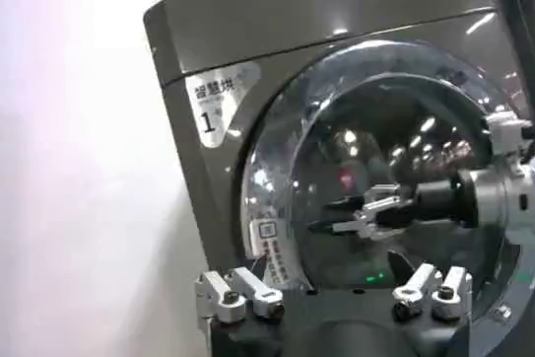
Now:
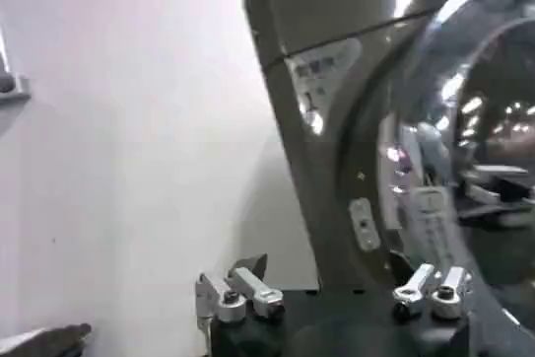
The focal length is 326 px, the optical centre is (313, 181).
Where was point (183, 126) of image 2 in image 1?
[102, 140]
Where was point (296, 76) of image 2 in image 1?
[193, 96]
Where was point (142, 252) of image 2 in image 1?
[46, 279]
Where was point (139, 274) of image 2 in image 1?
[41, 304]
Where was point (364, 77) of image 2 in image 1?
[262, 100]
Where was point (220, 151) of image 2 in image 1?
[142, 167]
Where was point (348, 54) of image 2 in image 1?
[247, 77]
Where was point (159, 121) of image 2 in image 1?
[73, 134]
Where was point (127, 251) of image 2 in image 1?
[27, 279]
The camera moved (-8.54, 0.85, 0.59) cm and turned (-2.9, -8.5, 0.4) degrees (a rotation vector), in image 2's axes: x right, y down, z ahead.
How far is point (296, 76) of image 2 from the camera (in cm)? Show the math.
In image 1: (193, 96)
Lens distortion: small
Without the rotation = (193, 96) rotated by (2.9, 8.5, -0.4) degrees = (244, 83)
Parallax in x = 244 − 296 = -52 px
Pixels from centre = 244 − 313 = -69 px
Depth = (focal length × move right − pixels from centre × move ahead) / parallax = (326 × (-8.54) − (-69) × 0.59) / (-52) = (-2784.04 − (-40.71)) / (-52) = -2743.33 / (-52) = 52.8 cm
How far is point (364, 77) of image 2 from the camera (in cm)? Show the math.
In image 1: (262, 100)
Lens distortion: small
Without the rotation = (262, 100) rotated by (2.9, 8.5, -0.4) degrees = (310, 84)
Parallax in x = 310 − 364 = -54 px
Pixels from centre = 310 − 313 = -3 px
Depth = (focal length × move right − pixels from centre × move ahead) / parallax = (326 × (-8.54) − (-3) × 0.59) / (-54) = (-2784.04 − (-1.77)) / (-54) = -2782.27 / (-54) = 51.5 cm
